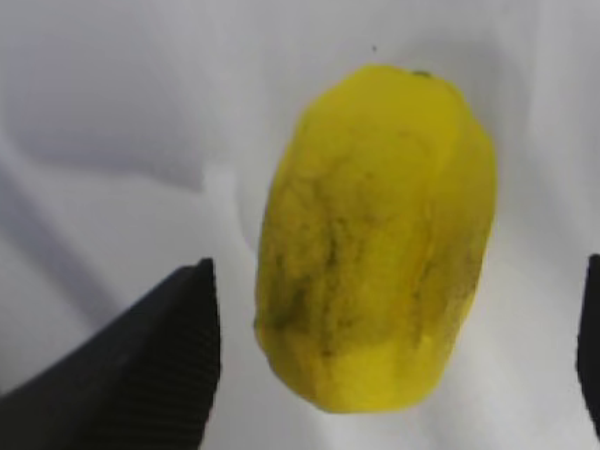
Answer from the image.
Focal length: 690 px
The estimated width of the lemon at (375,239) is 42 millimeters.
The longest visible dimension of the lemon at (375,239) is 64 millimeters.
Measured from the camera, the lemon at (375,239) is 114 millimeters away.
